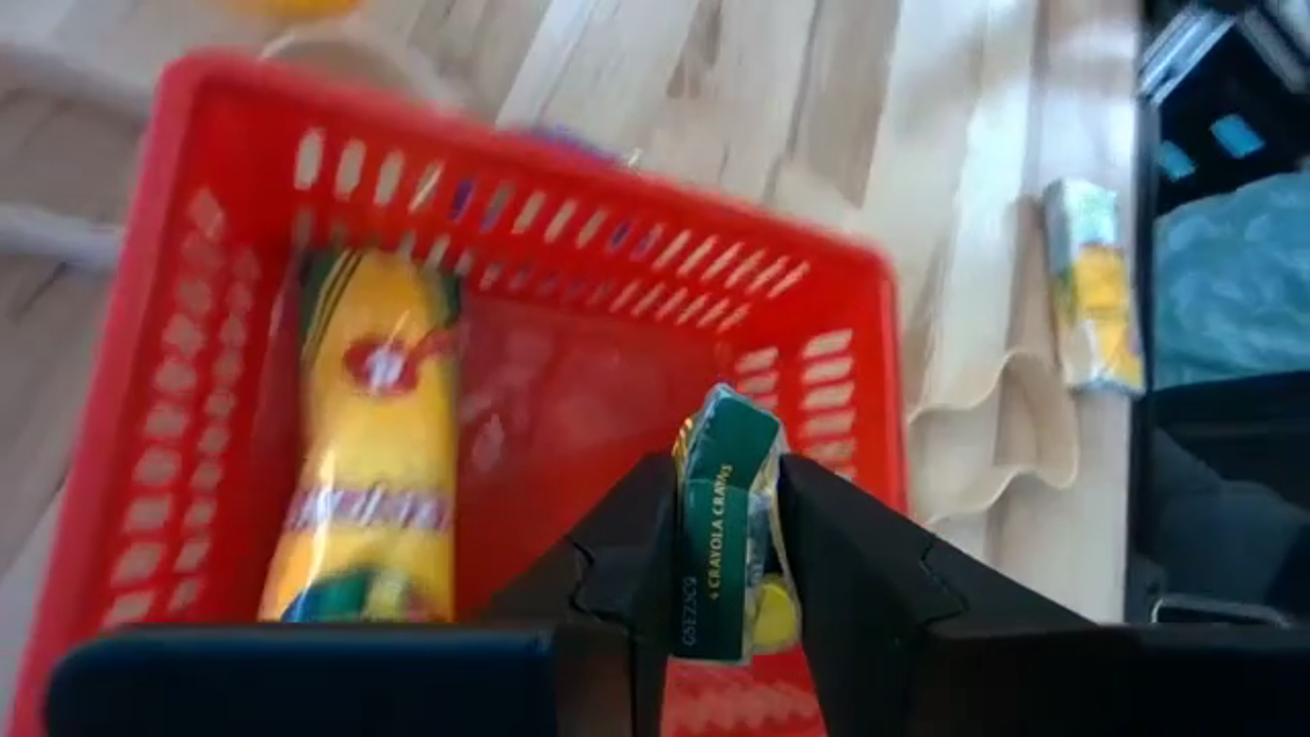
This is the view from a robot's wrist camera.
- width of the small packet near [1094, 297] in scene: 3.2 cm
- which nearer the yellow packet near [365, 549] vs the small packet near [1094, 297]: The yellow packet
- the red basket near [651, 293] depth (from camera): 17.5 cm
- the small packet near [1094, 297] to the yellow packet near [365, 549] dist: 30.2 cm
